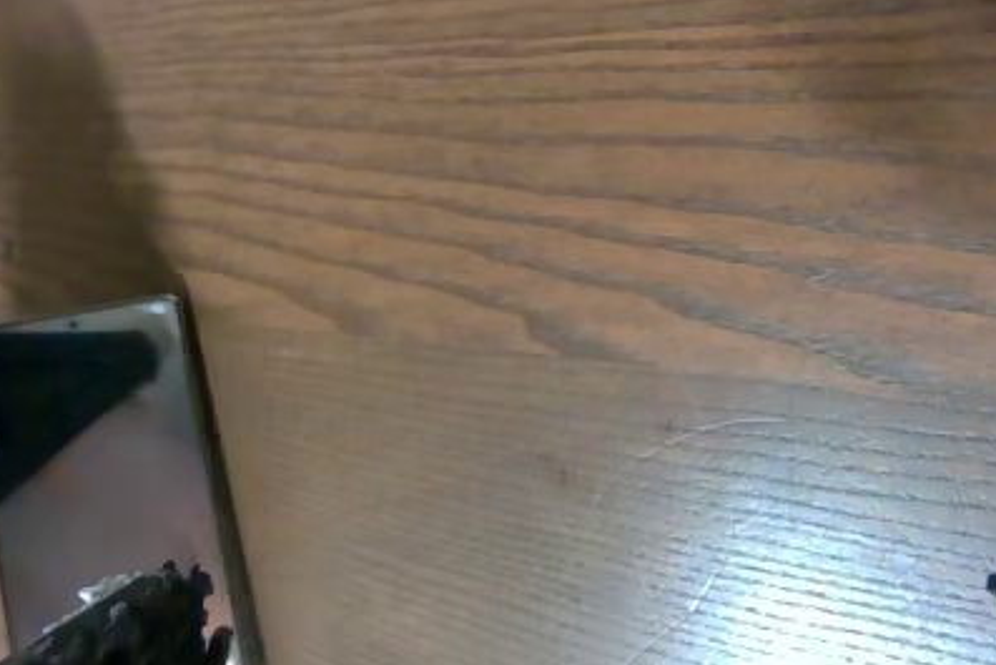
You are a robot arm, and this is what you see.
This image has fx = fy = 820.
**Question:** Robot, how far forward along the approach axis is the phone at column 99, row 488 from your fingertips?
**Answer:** 0.19 m

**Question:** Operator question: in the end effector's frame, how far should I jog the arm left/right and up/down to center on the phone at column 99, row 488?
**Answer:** 0.19 m left, 0.12 m down

